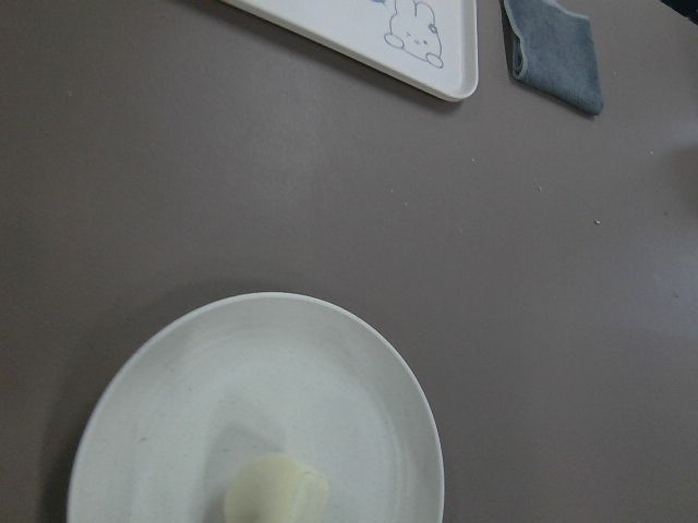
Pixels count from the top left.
Find the distance between pixel x=469, y=305 and the camera. Answer in inches. A rough figure will do. Don't use digits. -> Fifteen inches
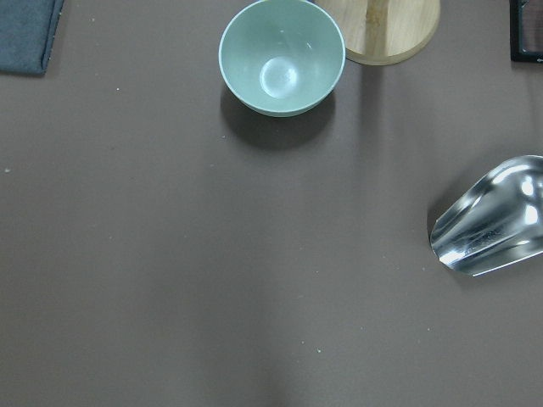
Find the distance between pixel x=162, y=287 and the camera. Answer in inches. A rough figure will do. Don't use digits. -> Seventeen inches
